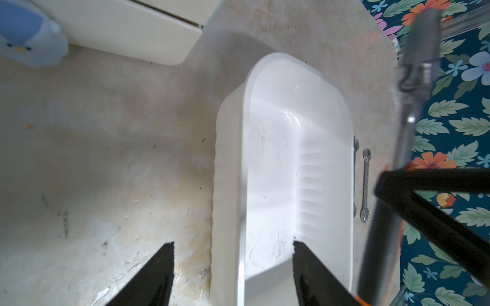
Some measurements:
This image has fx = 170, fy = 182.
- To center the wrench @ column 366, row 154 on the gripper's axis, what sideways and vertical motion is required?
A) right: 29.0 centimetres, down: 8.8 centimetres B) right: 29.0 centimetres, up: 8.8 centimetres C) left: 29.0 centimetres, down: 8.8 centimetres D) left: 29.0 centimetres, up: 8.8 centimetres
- A
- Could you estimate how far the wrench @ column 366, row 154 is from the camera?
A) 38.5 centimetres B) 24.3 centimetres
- A
